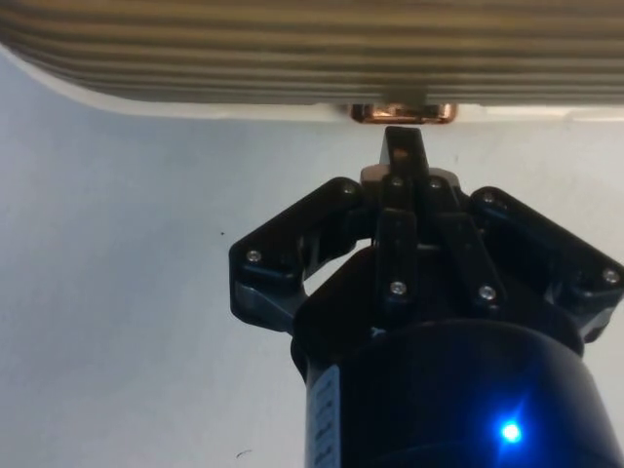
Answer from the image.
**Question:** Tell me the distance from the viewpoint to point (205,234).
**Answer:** Approximately 0.430 m

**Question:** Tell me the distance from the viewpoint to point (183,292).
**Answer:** Approximately 0.452 m

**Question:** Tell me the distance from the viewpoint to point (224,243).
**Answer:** Approximately 0.433 m

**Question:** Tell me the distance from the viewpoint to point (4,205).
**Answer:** Approximately 0.417 m

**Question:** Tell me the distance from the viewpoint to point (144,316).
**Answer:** Approximately 0.461 m

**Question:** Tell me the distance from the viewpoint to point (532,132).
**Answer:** Approximately 0.401 m

